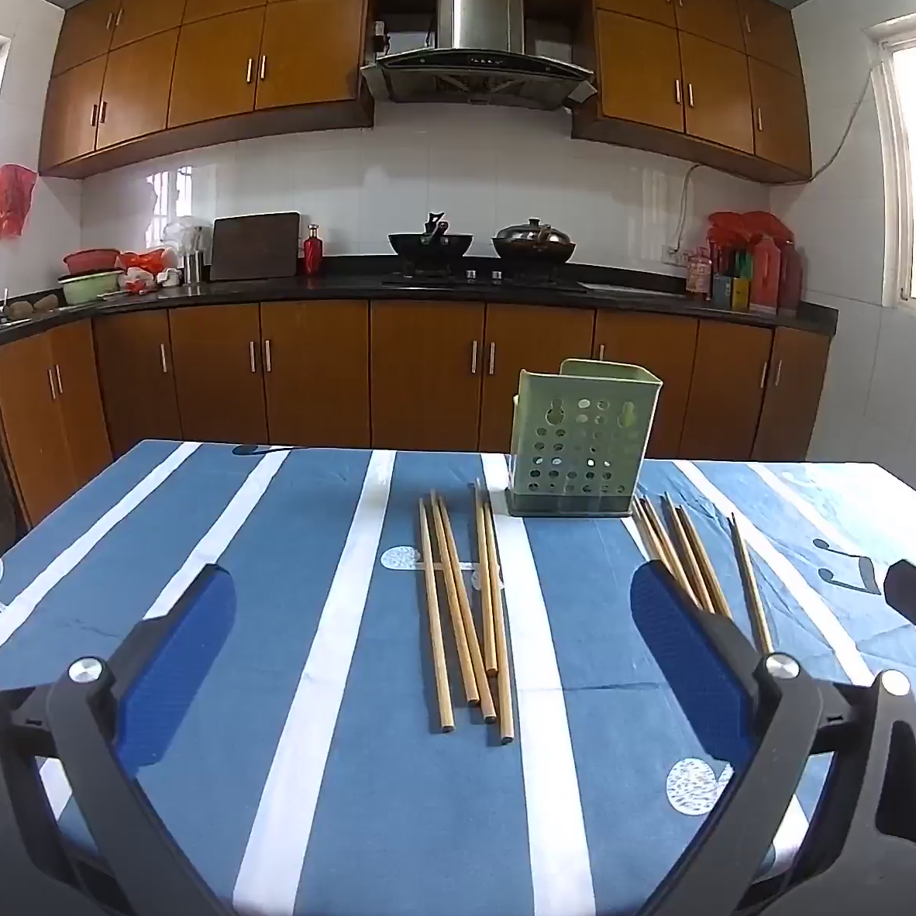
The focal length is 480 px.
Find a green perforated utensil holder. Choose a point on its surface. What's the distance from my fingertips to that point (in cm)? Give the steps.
Where the fingertips would meet: at (435, 561), depth ≈ 13.1 cm
Green perforated utensil holder: at (582, 425), depth ≈ 42.4 cm
Ahead = object depth − fingertip depth = 42.4 − 13.1 = 29.3 cm
Right of the fingertips ≈ 13.4 cm
Down from the fingertips ≈ -4.5 cm
Total distance = √(ahead² + right² + down²) = √(29.3² + 13.4² + (-4.5)²) = 32.5 cm
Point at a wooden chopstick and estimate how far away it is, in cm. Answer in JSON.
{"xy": [427, 548], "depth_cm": 39.9}
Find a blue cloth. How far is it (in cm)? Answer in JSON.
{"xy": [418, 841], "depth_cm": 16.5}
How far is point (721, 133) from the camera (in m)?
1.429
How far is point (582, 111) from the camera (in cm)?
161.6
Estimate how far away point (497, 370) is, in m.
1.604
